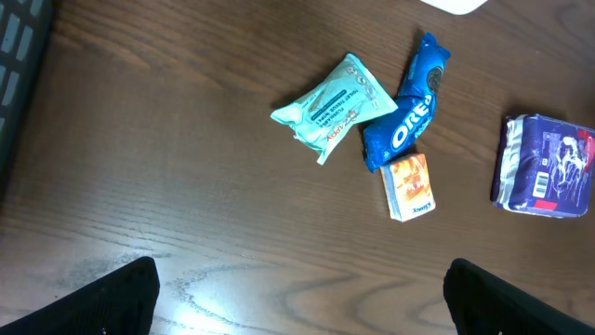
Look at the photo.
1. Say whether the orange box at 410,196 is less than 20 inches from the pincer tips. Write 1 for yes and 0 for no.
1
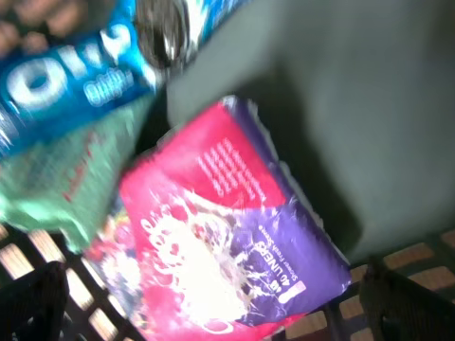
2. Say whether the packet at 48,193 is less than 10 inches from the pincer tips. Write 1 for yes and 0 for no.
1
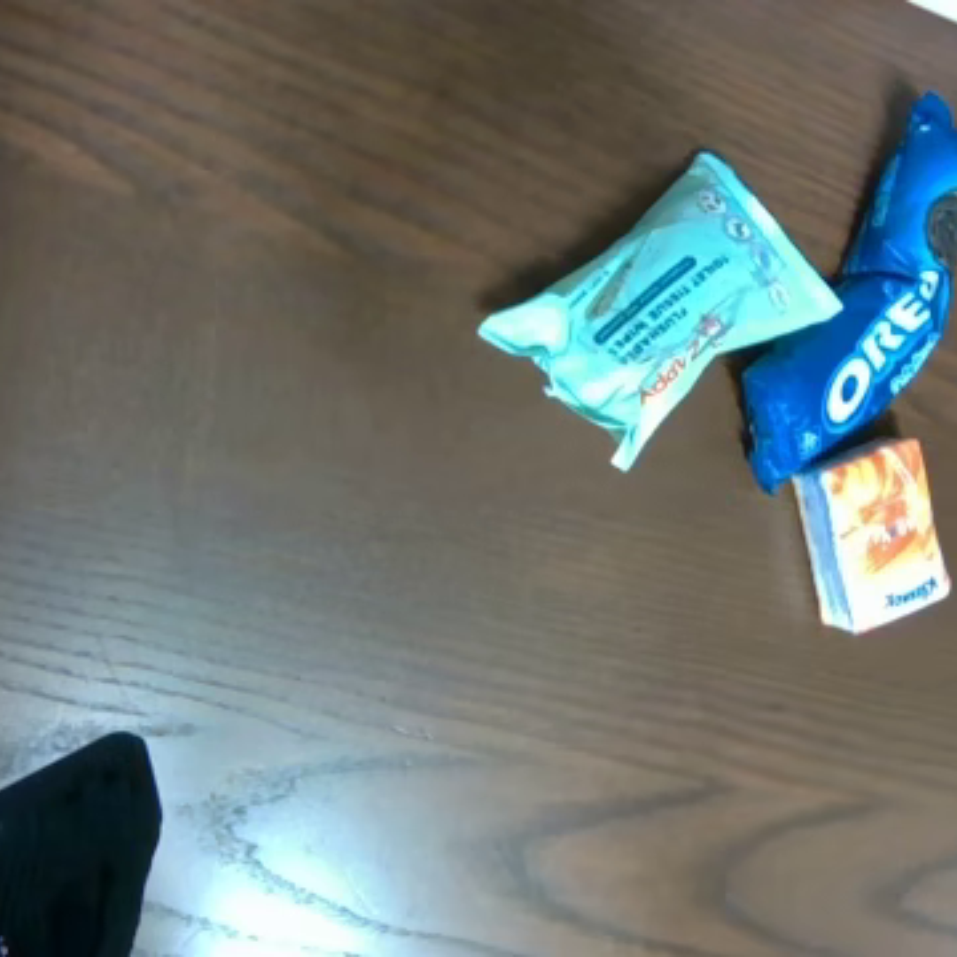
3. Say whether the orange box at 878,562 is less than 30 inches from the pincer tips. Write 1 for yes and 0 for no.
1
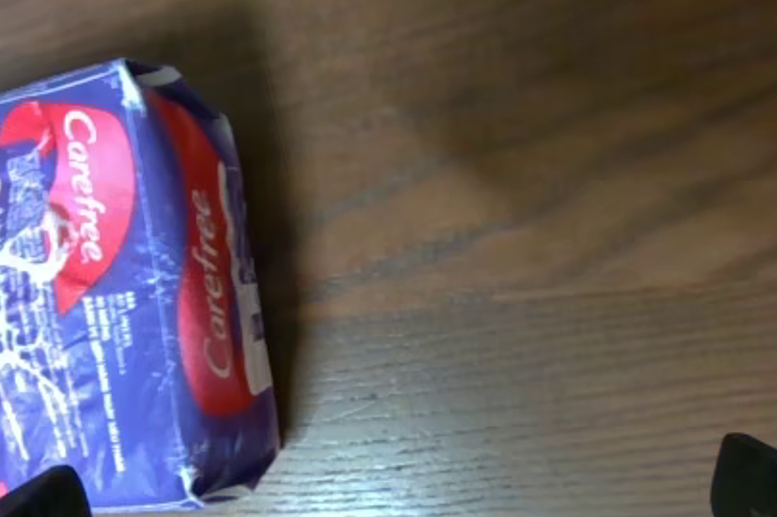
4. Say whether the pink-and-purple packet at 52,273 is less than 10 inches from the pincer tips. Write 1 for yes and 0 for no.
1
